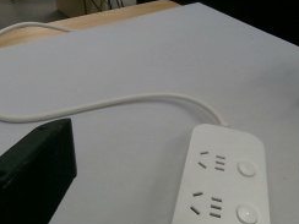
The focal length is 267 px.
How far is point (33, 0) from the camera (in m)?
1.951
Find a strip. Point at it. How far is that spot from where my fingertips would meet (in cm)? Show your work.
Where the fingertips would meet: at (183, 131), depth ≈ 11.4 cm
Strip: at (222, 197), depth ≈ 19.7 cm
Ahead = object depth - fingertip depth = 19.7 - 11.4 = 8.3 cm
Right of the fingertips ≈ 3.6 cm
Down from the fingertips ≈ 5.5 cm
Straight-line distance = √(ahead² + right² + down²) = √(8.3² + 3.6² + 5.5²) = 10.6 cm
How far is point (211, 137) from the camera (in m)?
0.242
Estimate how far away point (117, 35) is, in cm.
44.0
